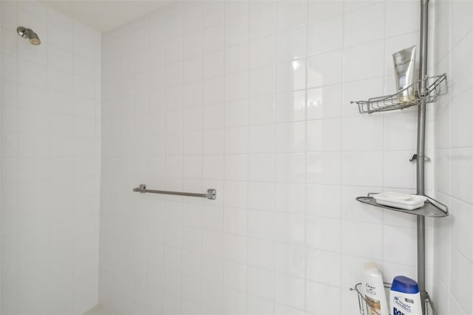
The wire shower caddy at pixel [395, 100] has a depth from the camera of 795 mm.
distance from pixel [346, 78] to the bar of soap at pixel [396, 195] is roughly 412 mm
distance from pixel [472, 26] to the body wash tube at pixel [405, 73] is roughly 195 mm
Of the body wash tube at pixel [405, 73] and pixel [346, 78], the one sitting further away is pixel [346, 78].
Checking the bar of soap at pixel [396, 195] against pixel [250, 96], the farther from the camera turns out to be pixel [250, 96].
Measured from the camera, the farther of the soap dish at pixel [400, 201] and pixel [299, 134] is pixel [299, 134].
